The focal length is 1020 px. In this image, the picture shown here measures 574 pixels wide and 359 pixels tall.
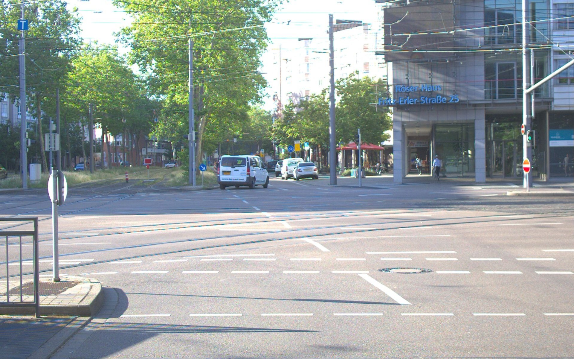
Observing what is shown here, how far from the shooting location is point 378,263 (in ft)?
50.9

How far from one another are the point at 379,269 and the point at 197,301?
393 cm

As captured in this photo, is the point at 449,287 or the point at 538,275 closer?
the point at 449,287

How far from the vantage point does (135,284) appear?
1313cm

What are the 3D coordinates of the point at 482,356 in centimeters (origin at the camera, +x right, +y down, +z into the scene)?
(157, 143, 816)

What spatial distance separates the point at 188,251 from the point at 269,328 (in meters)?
9.01

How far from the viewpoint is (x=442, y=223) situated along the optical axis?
82.0 feet

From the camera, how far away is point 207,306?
36.0ft

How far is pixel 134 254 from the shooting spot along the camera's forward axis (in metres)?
17.6

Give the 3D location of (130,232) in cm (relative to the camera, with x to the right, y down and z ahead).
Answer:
(-343, 126, 2282)

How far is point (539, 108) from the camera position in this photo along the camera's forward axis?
2286 inches

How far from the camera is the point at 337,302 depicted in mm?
11329

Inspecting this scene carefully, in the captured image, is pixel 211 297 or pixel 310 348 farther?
pixel 211 297

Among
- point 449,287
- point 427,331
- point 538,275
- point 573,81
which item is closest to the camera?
point 427,331

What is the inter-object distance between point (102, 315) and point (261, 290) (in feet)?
8.15

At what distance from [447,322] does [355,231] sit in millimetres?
12813

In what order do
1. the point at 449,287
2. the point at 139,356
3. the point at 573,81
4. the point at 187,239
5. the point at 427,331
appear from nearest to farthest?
the point at 139,356, the point at 427,331, the point at 449,287, the point at 187,239, the point at 573,81

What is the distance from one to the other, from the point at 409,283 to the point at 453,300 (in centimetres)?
159

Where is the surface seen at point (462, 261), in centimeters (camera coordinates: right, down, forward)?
(274, 132, 1582)

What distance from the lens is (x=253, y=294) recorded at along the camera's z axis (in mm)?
12011

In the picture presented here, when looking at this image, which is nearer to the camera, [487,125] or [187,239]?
[187,239]

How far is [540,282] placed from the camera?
13203 millimetres

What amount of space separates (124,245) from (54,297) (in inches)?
331
